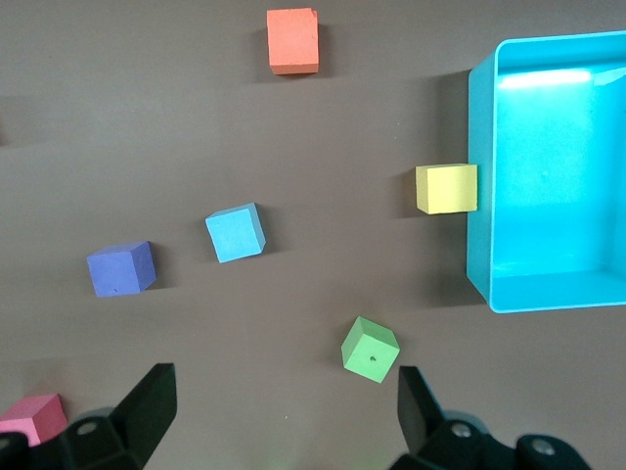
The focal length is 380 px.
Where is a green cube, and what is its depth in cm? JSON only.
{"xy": [370, 350], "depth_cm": 53.4}
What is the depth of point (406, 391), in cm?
13.3
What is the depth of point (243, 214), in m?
0.49
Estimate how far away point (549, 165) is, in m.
0.54
